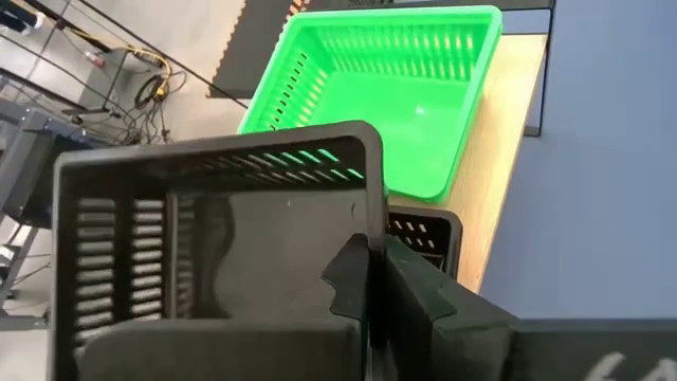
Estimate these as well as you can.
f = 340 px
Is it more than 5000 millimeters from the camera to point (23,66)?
No
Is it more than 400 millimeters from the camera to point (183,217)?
No
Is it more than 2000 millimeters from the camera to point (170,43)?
Yes
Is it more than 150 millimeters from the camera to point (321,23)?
Yes
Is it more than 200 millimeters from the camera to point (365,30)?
Yes
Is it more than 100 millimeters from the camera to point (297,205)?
Yes
